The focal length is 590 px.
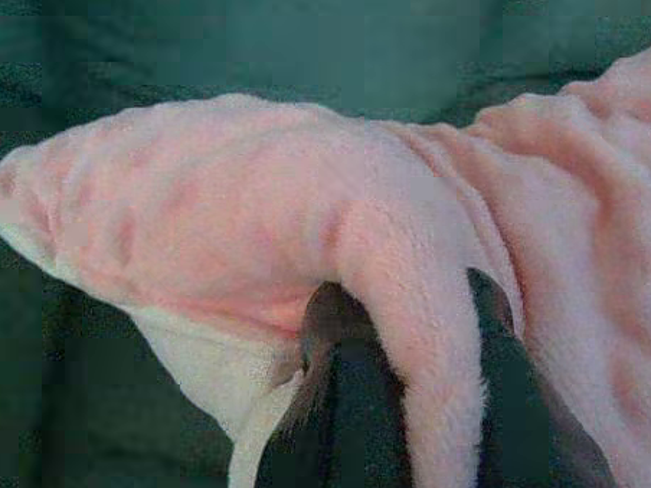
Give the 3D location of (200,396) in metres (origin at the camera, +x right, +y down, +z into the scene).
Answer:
(-0.029, 0.036, 0.138)

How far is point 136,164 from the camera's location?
12.7cm

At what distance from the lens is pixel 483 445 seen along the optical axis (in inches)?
2.30

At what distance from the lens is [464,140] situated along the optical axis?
129 mm

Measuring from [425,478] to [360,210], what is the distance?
3.4 centimetres

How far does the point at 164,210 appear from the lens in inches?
4.54

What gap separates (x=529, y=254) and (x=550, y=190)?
2.1 centimetres

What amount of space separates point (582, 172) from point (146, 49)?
546 millimetres

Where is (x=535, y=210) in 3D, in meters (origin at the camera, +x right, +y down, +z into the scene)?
(0.041, -0.006, 0.111)

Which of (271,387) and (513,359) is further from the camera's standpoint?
(271,387)

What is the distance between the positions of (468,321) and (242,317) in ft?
0.208

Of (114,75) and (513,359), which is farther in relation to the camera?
(114,75)

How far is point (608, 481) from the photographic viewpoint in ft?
0.193

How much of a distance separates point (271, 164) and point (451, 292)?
0.128 ft

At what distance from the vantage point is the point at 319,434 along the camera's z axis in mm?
61

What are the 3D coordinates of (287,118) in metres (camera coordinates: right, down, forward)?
(-0.007, -0.024, 0.113)

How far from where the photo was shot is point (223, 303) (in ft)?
0.385

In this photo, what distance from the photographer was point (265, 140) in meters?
0.101

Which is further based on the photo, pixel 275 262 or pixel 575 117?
pixel 575 117

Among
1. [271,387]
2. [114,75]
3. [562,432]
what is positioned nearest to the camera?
[562,432]

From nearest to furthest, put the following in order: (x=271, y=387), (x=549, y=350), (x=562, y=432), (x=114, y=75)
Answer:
(x=562, y=432) < (x=549, y=350) < (x=271, y=387) < (x=114, y=75)

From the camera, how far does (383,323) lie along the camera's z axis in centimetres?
6.8
